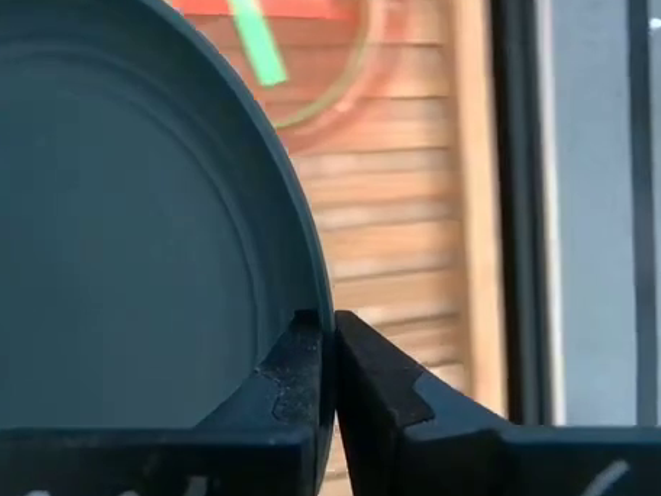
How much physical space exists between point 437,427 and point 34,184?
0.384ft

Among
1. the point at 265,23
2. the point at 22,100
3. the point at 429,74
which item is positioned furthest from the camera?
the point at 429,74

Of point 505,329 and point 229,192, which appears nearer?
point 229,192

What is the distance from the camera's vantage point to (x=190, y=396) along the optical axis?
0.407 feet

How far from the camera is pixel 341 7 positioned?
0.773 feet

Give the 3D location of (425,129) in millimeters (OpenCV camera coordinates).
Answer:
(50, -63, 256)

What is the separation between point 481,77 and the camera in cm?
25.4

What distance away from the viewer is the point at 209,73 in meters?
0.112

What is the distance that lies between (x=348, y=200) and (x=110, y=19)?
0.502 ft

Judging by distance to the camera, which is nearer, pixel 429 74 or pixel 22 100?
pixel 22 100

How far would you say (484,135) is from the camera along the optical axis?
0.260 meters

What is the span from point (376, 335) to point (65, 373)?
0.301 ft

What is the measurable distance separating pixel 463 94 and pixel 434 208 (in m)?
0.060

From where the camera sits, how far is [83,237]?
0.395 ft

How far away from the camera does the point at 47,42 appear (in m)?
0.113

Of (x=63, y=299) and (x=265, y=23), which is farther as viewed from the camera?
(x=265, y=23)

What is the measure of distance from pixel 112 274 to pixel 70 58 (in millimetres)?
57

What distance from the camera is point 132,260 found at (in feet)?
0.398

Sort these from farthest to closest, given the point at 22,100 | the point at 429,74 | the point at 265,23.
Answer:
1. the point at 429,74
2. the point at 265,23
3. the point at 22,100

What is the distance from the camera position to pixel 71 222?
0.120 metres

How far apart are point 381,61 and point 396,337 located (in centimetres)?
14.5

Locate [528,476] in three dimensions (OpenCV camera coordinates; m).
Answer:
(0.015, 0.018, 0.038)

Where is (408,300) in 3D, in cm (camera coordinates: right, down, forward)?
(4.1, 2.9, 25.8)
